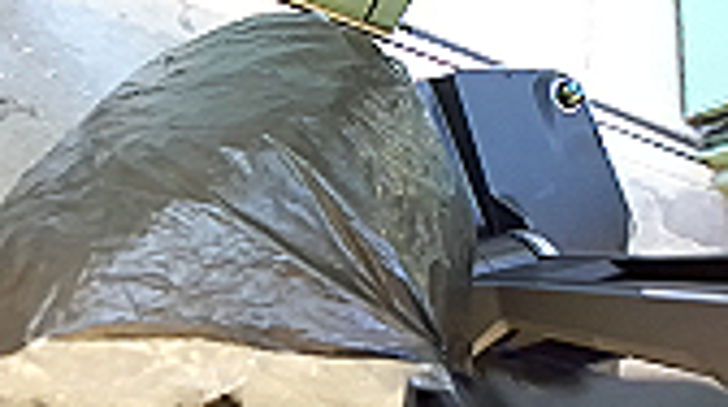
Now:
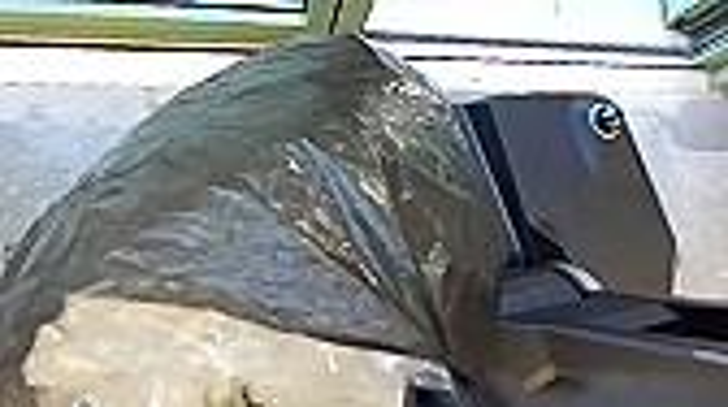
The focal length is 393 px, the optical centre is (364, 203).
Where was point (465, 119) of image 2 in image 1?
[430, 93]
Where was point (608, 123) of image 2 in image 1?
[569, 98]
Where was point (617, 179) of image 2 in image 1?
[576, 152]
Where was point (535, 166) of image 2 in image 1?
[498, 139]
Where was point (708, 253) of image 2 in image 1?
[662, 226]
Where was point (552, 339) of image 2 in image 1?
[509, 296]
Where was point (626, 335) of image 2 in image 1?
[575, 288]
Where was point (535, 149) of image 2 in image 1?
[498, 123]
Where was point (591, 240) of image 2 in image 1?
[551, 210]
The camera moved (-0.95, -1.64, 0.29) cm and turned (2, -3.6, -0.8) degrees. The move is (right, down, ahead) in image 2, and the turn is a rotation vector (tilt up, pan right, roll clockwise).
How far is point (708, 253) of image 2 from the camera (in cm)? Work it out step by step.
Match in image 1: (662, 226)
Lens distortion: small
Without the rotation = (662, 226) rotated by (-2, 3.6, 0.8) degrees = (703, 246)
Shift in y = 246 - 253 = -7 px, too small to triangulate
Estimated depth ~ 100.8 cm
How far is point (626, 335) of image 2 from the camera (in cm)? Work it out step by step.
Match in image 1: (575, 288)
Lens distortion: small
Without the rotation = (575, 288) rotated by (-2, 3.6, 0.8) degrees = (609, 309)
Shift in y = 309 - 335 = -26 px
Pixels from centre = 309 - 203 = 106 px
Depth = (focal length * move down - pixels from centre * move ahead) / shift = (393 * (-1.64) - 106 * 0.29) / (-26) = (-644.52 - 30.74) / (-26) = -675.26 / (-26) = 26.0 cm
